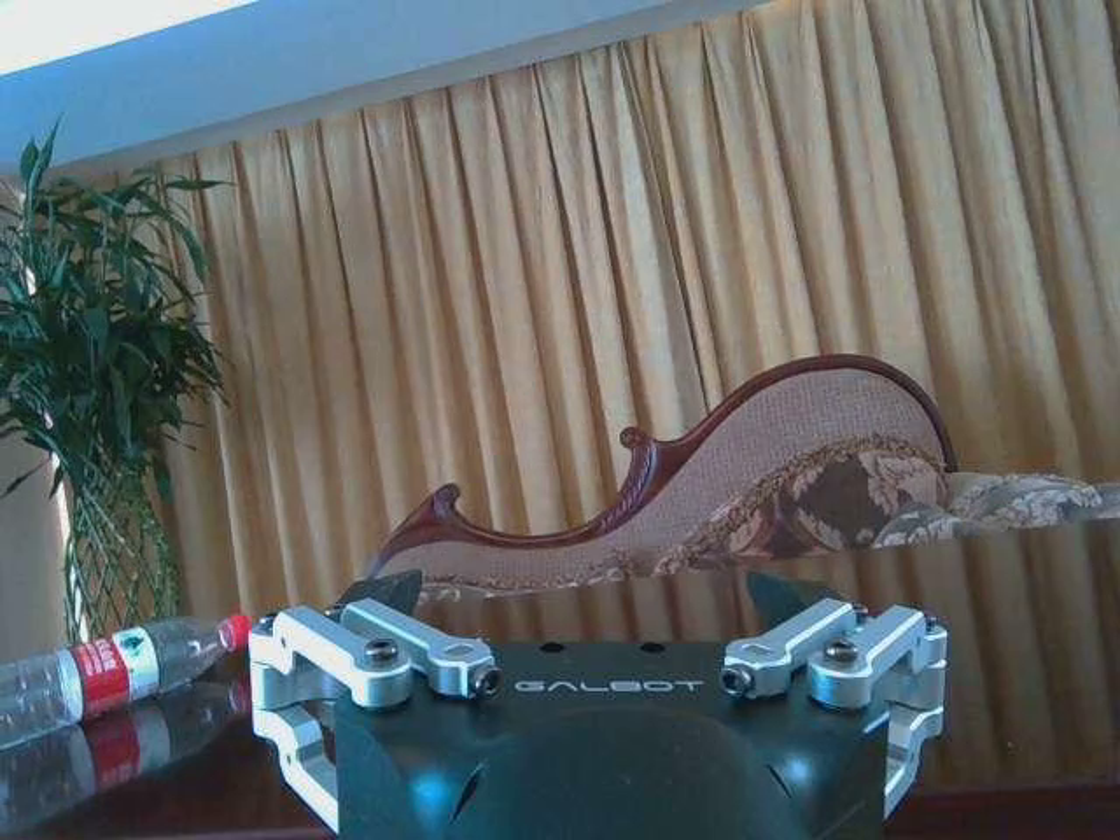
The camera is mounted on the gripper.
1. Check the length of the red label at 98,660. Tell me briefly.
Around 57 mm, longest side.
